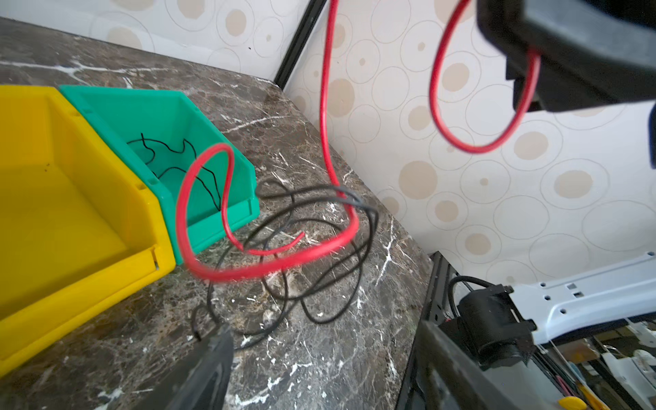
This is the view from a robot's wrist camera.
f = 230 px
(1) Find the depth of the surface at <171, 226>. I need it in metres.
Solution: Roughly 0.21m.
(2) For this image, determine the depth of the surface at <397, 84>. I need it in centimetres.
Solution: Roughly 63cm.
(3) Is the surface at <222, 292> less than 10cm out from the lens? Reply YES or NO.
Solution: NO.
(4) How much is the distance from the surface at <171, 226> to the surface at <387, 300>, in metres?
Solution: Roughly 0.36m.
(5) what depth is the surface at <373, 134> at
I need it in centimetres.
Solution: Roughly 69cm.
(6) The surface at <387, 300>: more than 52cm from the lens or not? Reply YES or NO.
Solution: NO.
